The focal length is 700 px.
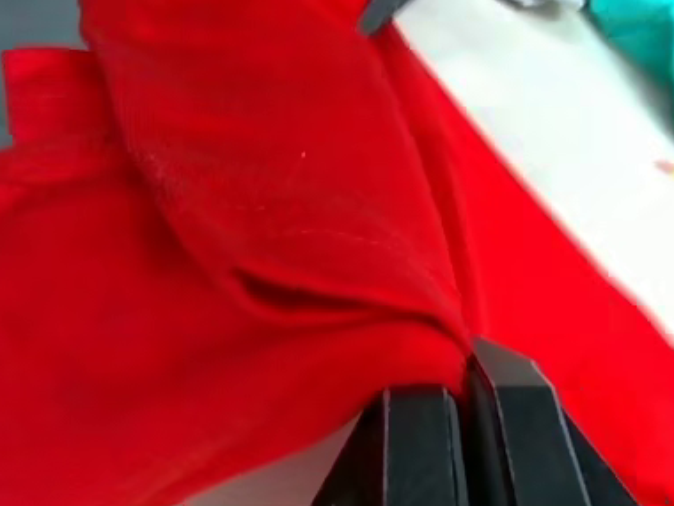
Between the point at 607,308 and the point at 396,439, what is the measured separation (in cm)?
20.7

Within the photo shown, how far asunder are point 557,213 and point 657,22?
205 mm

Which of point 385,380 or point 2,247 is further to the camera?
point 2,247

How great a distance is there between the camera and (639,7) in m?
0.43

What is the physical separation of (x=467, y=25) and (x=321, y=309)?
12.67 inches

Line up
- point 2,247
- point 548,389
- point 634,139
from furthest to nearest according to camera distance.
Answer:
point 634,139 > point 2,247 > point 548,389

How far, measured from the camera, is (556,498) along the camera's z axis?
2.41 inches

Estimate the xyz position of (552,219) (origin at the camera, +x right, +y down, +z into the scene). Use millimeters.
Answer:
(86, -14, 272)

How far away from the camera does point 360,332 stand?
0.09 metres

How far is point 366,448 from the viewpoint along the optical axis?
7.0 centimetres

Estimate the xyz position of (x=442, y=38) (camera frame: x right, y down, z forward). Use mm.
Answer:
(54, -108, 355)

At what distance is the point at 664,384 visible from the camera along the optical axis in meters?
0.23

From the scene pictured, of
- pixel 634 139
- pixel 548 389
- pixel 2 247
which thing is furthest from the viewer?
pixel 634 139

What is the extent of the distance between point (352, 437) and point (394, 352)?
14mm

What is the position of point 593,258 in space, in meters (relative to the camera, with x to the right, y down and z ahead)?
(0.112, 0.002, 0.294)

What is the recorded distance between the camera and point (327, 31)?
167 millimetres

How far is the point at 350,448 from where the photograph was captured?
72 millimetres

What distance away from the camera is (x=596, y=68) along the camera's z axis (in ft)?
1.37

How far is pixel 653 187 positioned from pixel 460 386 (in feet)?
1.06

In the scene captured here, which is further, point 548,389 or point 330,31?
point 330,31

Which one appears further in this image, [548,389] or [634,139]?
[634,139]

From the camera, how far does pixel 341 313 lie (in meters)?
0.09

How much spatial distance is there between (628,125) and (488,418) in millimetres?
363
